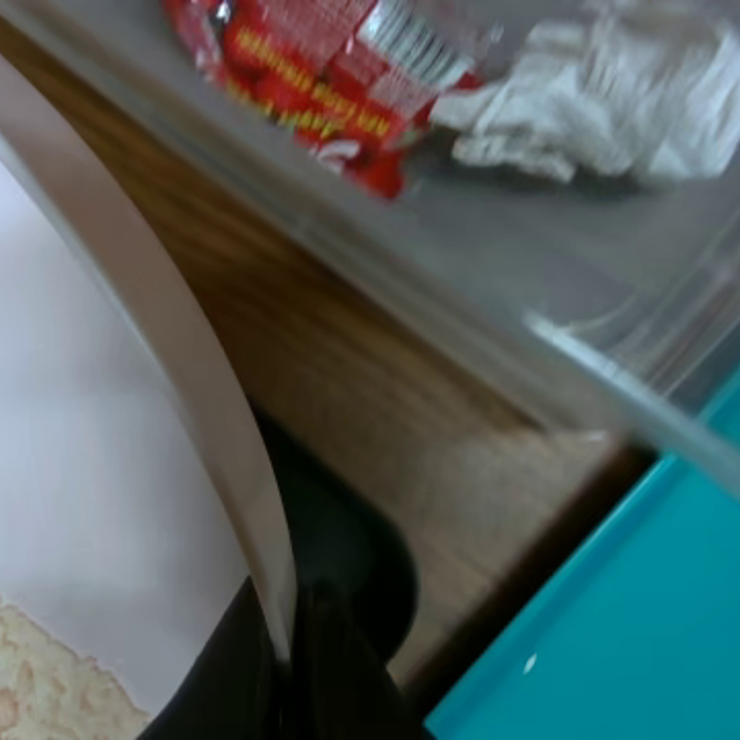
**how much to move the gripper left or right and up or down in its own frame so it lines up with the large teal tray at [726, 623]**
right by 5.1 in, down by 3.1 in

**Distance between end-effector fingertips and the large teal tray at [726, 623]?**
6.6 in

